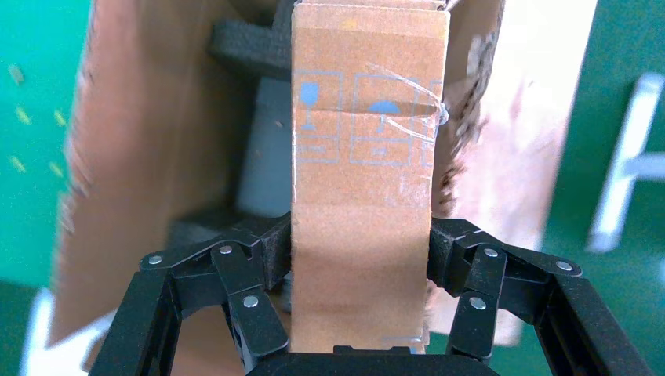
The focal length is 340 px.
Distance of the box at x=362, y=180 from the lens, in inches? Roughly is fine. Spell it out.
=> Five inches
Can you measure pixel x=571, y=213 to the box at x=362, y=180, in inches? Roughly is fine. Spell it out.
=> Eighteen inches
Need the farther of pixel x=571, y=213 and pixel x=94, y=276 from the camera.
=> Pixel x=571, y=213
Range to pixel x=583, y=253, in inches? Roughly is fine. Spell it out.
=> Eighteen inches
